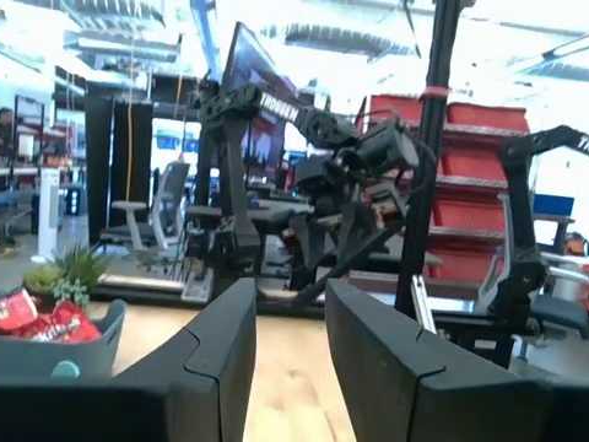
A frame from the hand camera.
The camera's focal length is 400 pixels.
Question: At what distance from the camera does the point at 247,271 appear? I need it in cm.
Answer: 77.1

Question: More than 38 cm between the camera and the point at 522,193? (Y/N)
Answer: Y

Question: In this image, is the point at 347,188 over 30 cm away from the camera? (Y/N)
Answer: Y

Question: the point at 131,120 or the point at 20,341 nearer to camera
Answer: point at 20,341

Question: Camera-to-point at 25,325 range? I need it in cm.
Answer: 39.5

